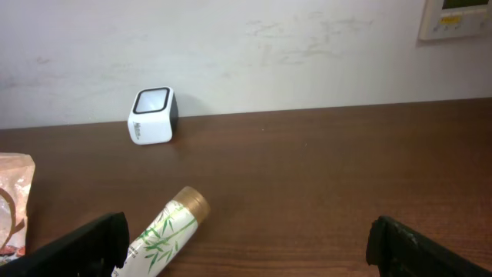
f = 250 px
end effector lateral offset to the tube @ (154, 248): 9.4cm to the left
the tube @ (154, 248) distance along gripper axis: 11.5cm
